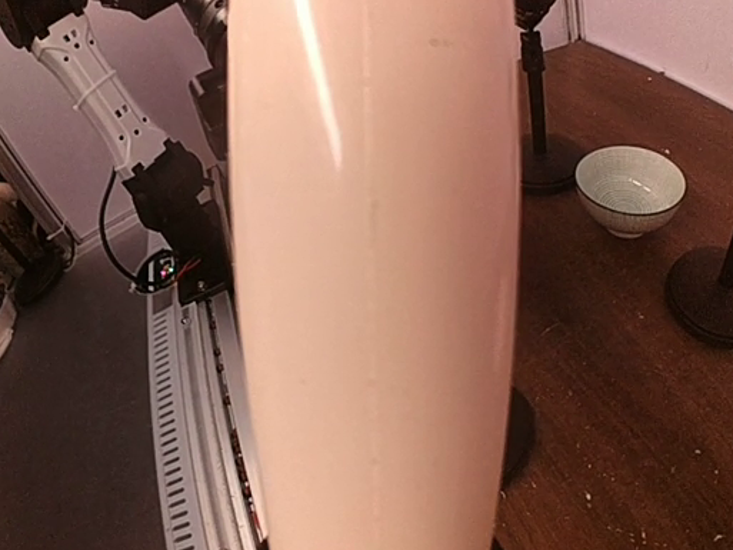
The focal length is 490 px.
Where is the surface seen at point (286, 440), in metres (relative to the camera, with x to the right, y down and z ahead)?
(-0.010, 0.020, 0.055)

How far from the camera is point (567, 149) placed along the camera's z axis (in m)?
0.528

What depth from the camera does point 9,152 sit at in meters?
0.599

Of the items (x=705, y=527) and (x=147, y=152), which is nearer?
(x=705, y=527)

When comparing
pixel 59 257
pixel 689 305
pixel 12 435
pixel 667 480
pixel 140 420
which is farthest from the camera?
pixel 59 257

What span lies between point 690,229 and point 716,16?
1.233ft

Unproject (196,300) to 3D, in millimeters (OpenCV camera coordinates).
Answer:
(-197, 29, 539)

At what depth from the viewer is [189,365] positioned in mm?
475

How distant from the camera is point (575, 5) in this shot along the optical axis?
2.530ft

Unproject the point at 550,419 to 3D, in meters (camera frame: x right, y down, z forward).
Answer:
(0.138, 0.108, 0.335)

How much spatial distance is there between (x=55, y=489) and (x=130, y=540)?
5.23 inches

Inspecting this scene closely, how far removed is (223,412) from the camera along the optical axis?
16.62 inches

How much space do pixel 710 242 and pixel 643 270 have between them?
0.090 meters

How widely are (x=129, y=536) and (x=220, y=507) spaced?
9.8 cm

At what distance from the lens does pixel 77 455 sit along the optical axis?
0.426 meters

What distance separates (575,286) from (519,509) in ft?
0.685

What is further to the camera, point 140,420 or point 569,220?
point 569,220

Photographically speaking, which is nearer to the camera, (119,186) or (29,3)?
(29,3)

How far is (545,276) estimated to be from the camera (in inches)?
16.95

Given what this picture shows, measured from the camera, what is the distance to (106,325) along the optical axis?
1.842 ft

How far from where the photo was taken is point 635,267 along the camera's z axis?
40.6 centimetres

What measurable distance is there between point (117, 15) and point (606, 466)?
2.573 ft

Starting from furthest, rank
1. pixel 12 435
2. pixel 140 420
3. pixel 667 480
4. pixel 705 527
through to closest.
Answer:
pixel 12 435
pixel 140 420
pixel 667 480
pixel 705 527
